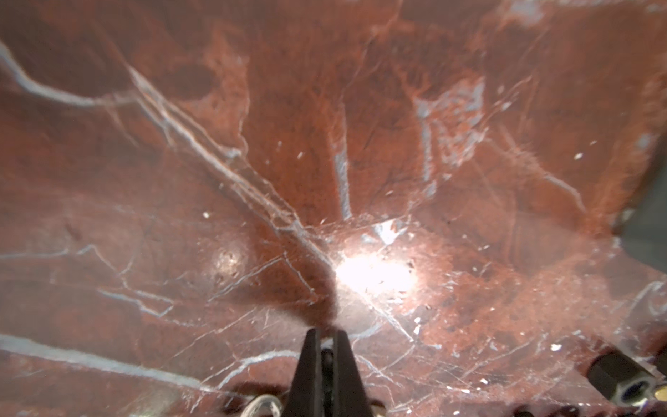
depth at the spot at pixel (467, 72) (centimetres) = 7.7
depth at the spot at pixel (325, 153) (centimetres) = 8.0
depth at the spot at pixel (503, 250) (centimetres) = 10.3
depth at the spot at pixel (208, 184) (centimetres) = 7.9
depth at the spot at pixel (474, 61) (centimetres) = 7.6
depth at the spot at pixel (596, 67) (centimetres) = 8.2
